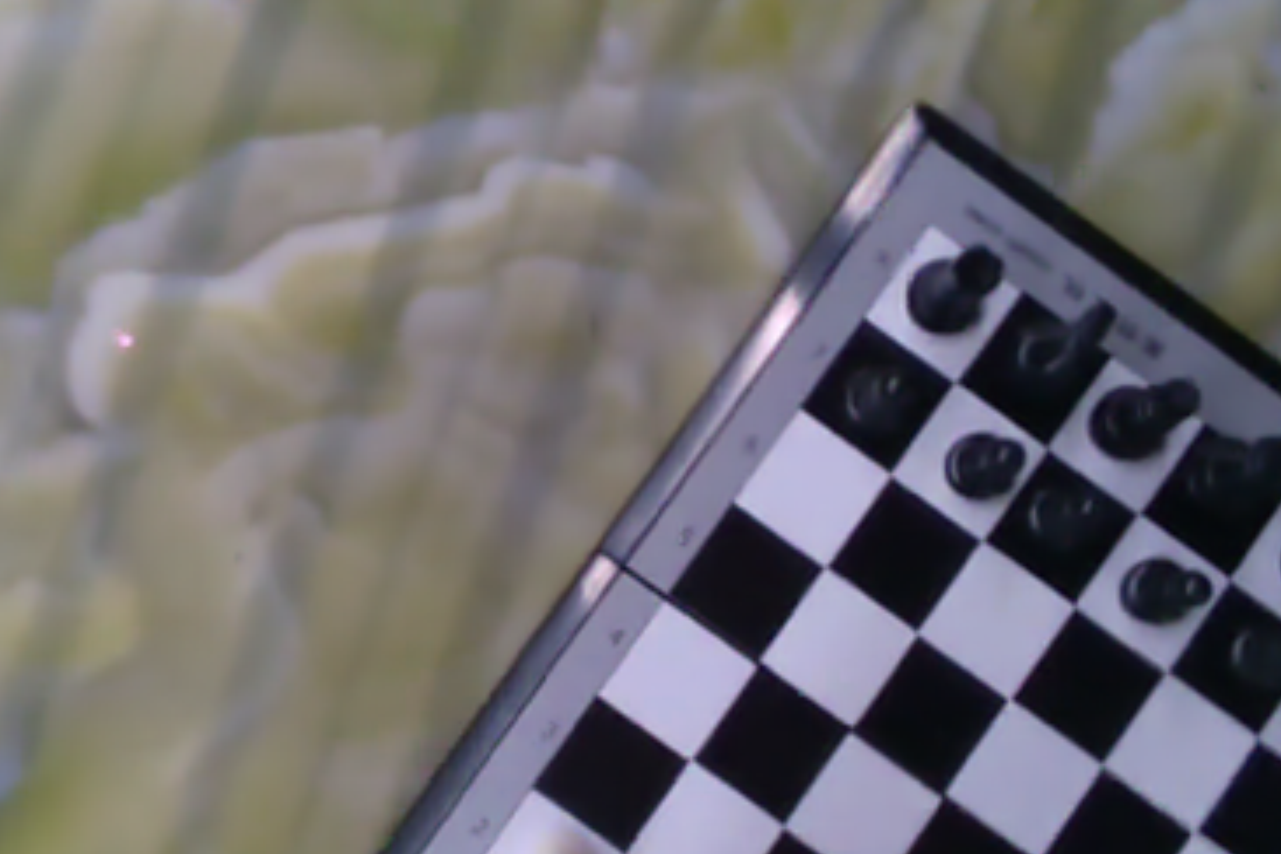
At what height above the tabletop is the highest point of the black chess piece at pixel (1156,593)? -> It reaches 3.0 cm.
